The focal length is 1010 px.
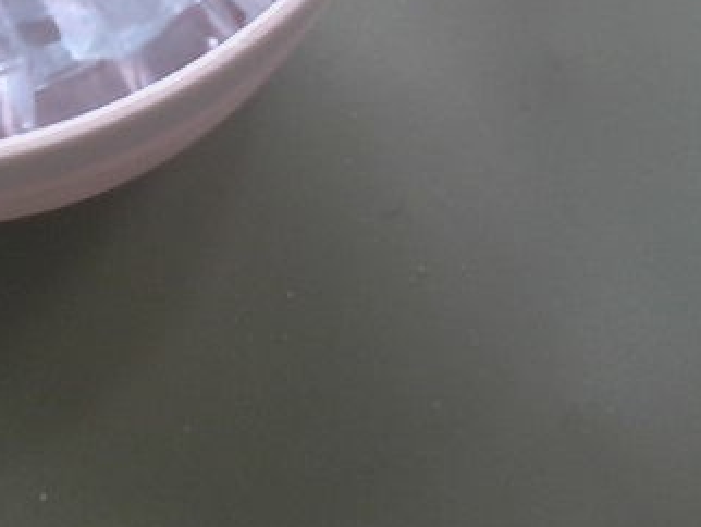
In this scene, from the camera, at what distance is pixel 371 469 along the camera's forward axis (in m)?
0.248

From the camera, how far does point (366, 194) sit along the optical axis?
270 millimetres

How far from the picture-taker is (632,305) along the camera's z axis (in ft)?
0.901

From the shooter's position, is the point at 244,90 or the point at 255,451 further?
the point at 255,451

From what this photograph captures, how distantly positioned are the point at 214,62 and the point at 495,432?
134 mm

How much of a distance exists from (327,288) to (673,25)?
0.441ft

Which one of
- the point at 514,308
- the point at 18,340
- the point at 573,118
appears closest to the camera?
the point at 18,340

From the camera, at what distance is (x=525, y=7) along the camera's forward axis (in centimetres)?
29.7

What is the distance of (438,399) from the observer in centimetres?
25.7

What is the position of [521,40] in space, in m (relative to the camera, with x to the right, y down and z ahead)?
(0.049, -0.064, 0.294)

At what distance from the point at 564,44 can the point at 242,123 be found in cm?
9.8

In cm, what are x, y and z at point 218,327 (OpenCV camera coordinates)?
(-3.3, 1.6, 25.1)

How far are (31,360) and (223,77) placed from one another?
10.3 centimetres

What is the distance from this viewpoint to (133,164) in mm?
200

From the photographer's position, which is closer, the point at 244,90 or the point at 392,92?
the point at 244,90

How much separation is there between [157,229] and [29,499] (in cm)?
7.3

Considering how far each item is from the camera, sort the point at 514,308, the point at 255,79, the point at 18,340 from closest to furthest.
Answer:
the point at 255,79, the point at 18,340, the point at 514,308

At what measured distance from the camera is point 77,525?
9.06 inches

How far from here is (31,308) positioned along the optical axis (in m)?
0.243

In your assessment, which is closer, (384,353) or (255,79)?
(255,79)

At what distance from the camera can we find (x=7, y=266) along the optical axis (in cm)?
24.5

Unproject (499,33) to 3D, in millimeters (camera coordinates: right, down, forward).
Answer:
(43, -66, 293)
